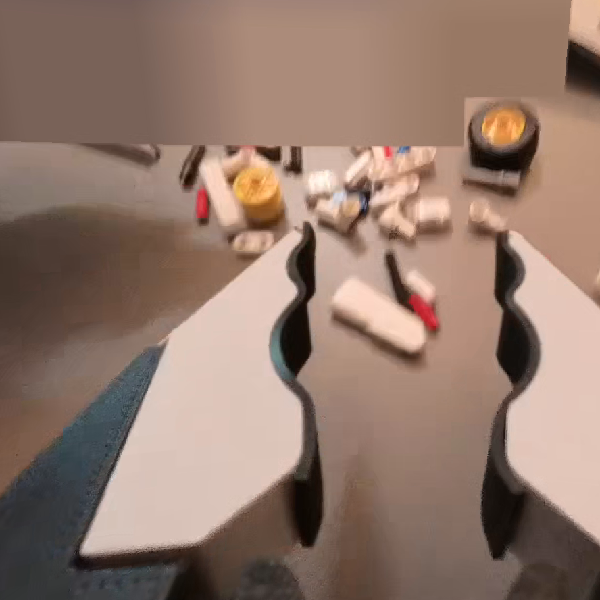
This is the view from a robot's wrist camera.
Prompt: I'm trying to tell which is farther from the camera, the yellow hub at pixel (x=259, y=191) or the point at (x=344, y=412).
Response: the yellow hub at pixel (x=259, y=191)

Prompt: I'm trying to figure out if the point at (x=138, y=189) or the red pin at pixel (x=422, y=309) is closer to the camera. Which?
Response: the red pin at pixel (x=422, y=309)

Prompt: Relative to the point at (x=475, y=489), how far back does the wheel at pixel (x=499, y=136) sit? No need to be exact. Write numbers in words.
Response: two inches

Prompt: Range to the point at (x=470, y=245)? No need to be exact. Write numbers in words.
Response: eight inches

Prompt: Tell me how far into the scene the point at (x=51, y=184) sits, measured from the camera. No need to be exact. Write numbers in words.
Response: ten inches

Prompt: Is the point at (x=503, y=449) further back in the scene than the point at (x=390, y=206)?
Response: no

